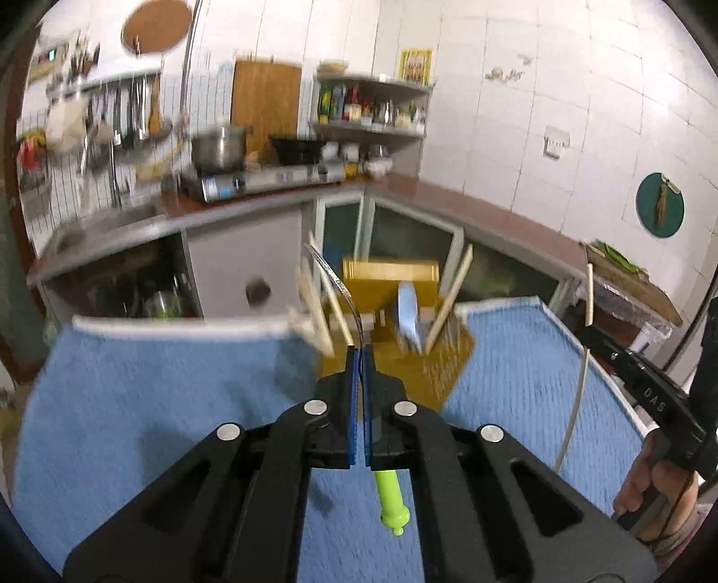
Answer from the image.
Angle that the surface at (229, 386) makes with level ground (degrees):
0
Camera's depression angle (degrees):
34
